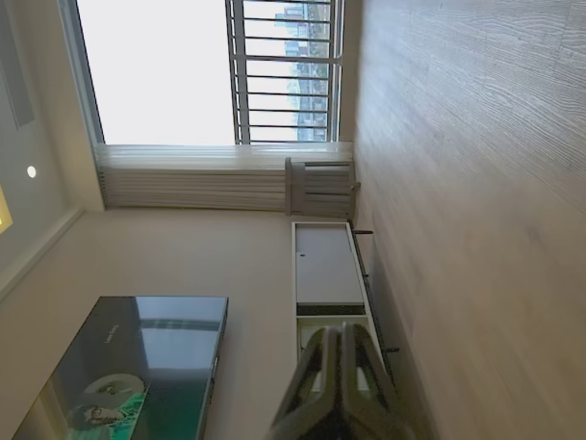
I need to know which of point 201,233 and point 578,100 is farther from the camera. Point 201,233
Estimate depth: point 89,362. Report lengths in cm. 217cm
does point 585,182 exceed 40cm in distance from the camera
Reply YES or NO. YES
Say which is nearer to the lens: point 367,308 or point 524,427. Point 524,427
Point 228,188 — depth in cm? 369cm
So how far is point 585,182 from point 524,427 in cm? 57cm
